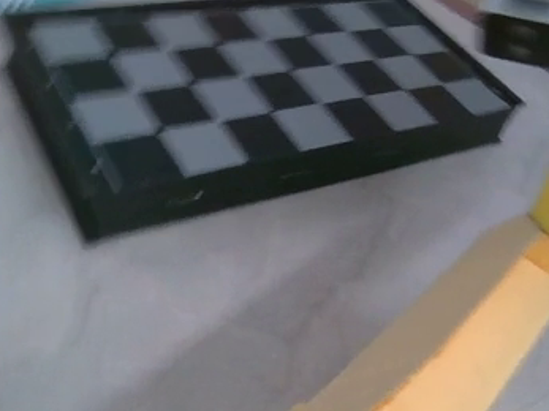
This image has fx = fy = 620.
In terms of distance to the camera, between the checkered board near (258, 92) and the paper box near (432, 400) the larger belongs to the checkered board.
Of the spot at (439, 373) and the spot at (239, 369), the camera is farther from the spot at (239, 369).
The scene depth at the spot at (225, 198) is 389 millimetres.
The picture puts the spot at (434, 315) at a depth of 227 millimetres.
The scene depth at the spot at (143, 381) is 305 millimetres.
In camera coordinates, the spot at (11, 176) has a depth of 383 millimetres.
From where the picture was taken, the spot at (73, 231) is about 362 millimetres away.
